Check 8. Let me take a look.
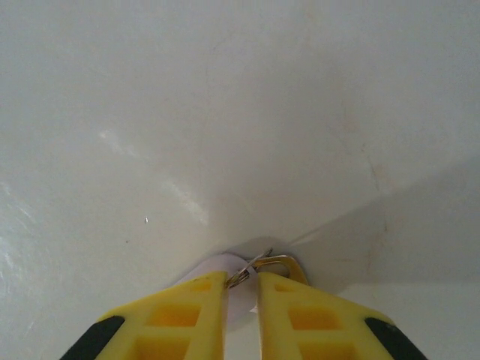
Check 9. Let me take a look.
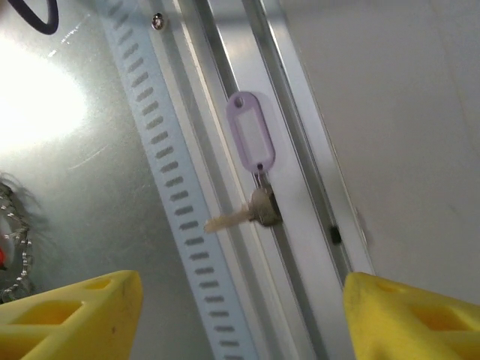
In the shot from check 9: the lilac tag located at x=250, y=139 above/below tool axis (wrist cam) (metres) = 0.017 up
